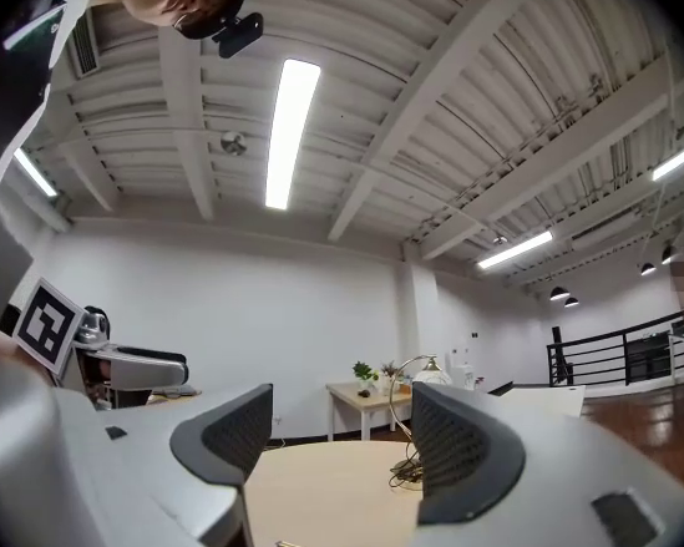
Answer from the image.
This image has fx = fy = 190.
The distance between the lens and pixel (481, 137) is 4.6 feet.
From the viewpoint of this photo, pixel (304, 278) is 8.0 feet away.
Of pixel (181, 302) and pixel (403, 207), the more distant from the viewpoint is pixel (403, 207).
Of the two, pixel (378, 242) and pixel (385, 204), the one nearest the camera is pixel (385, 204).
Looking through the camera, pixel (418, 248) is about 10.3 feet away.
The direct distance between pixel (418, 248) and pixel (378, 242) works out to 2.4 feet.
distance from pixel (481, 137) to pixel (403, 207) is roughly 4.3 feet
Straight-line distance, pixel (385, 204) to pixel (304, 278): 4.8 feet.
